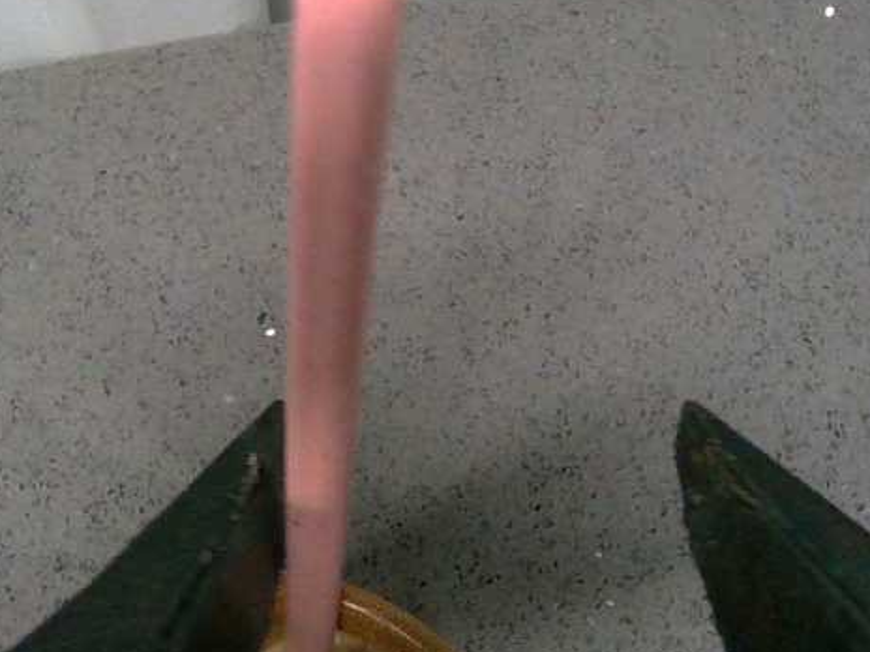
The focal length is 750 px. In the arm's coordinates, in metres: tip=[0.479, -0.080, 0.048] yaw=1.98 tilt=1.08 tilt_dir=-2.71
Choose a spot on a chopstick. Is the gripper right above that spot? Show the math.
Chopstick: pixel (347, 169)
Where the gripper would land: (440, 581)
Offset right in the picture ≈ -0.012 m
Offset up in the picture ≈ -0.002 m
Picture right, in the arm's axes = (cos(yaw), sin(yaw)) = (cos(1.98), sin(1.98)) = (-0.398, 0.917)
Picture up, in the arm's axes = (-sin(yaw), cos(yaw)) = (-0.917, -0.398)
Move = offset right × picture right + offset up × picture up = -0.012 × (-0.398, 0.917) + (-0.002) × (-0.917, -0.398) = (0.007, -0.010) m
Target = tip + move = (0.479, -0.080) + (0.007, -0.010) = (0.486, -0.090) m
Distance to move = √(0.007² + (-0.010)²) = 0.012 m
Lined up (within 0.02 m)? 0.012 < 0.02, so yes
